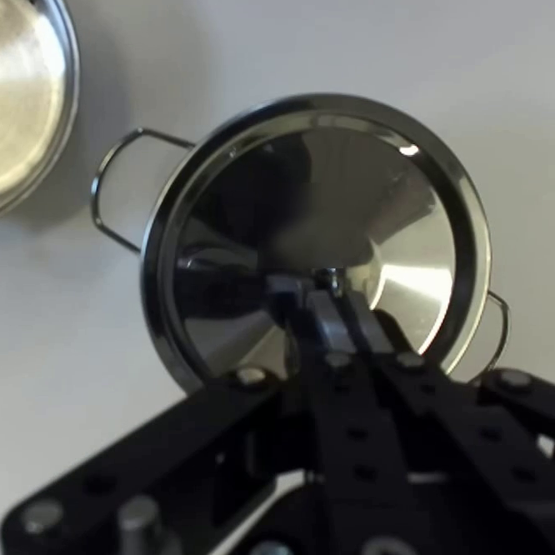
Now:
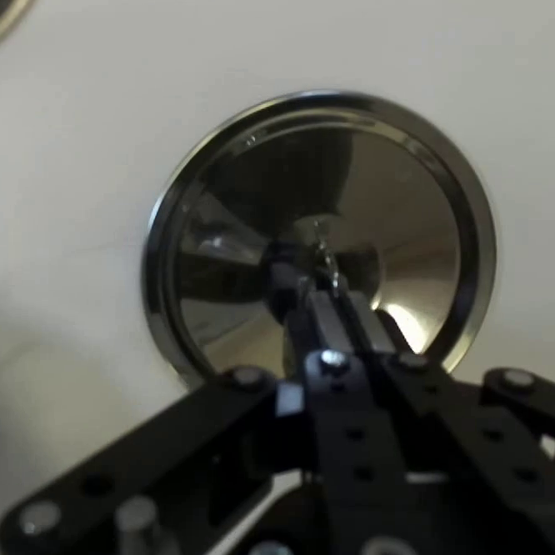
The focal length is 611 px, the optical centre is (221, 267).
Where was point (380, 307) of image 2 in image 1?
moved
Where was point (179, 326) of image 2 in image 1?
moved
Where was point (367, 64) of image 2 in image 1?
out of view
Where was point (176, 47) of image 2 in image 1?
out of view
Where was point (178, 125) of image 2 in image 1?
out of view
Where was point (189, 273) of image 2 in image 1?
moved
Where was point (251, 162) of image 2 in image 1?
moved
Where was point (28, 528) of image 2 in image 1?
on the gripper
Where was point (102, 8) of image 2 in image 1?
out of view
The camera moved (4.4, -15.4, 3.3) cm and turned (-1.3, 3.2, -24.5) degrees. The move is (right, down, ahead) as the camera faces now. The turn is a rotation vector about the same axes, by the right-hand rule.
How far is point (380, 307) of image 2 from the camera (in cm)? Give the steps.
Same point in image 1: it moved, so can't triangulate
Depth ≈ 16.6 cm
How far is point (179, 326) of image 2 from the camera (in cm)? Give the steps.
Same point in image 1: it moved, so can't triangulate
Depth ≈ 16.5 cm
